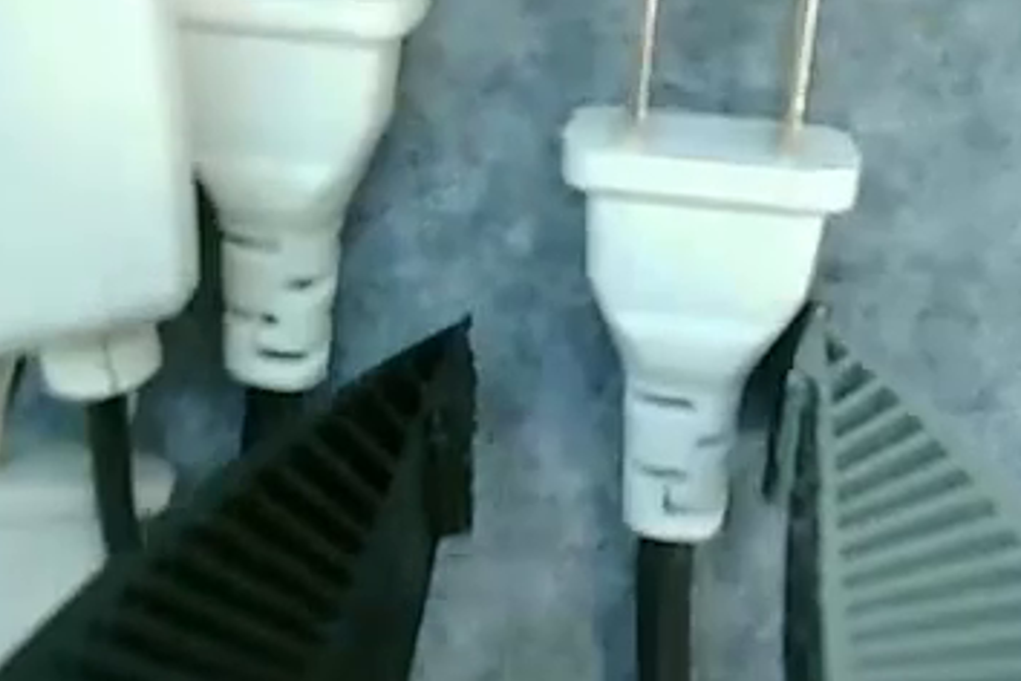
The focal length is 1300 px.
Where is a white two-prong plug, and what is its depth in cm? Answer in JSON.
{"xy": [708, 212], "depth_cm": 11.5}
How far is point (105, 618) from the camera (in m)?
0.09
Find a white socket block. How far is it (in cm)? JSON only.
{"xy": [62, 33], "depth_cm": 10.0}
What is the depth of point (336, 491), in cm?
10.7
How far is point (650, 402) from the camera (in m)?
0.12
